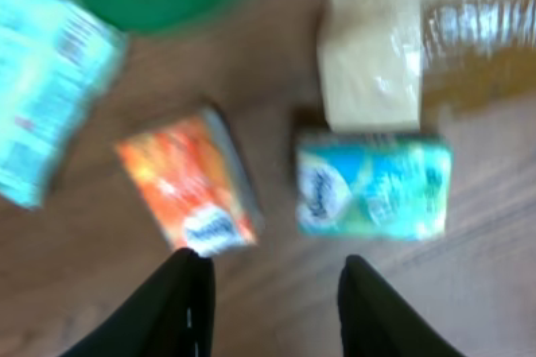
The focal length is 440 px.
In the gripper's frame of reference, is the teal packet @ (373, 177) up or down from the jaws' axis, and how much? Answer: down 4.8 cm
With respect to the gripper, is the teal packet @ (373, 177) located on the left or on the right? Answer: right
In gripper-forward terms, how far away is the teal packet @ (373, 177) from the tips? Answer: 10.9 cm
